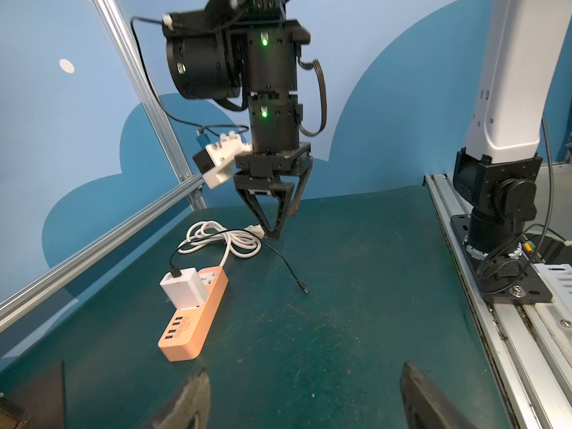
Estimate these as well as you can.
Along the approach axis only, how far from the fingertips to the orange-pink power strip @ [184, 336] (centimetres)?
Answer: About 16.7 cm.
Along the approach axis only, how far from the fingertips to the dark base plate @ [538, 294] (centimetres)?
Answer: About 16.7 cm.
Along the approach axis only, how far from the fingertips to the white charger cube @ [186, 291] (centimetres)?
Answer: About 21.5 cm.
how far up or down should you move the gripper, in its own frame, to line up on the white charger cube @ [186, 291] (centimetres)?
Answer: Down by 14.7 cm.
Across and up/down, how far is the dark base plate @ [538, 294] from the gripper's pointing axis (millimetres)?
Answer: Right by 285 mm, down by 110 mm.
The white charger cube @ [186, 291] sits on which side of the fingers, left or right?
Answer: Left.
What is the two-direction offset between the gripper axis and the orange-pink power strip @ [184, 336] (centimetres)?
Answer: Left by 16.0 cm, down by 17.8 cm.
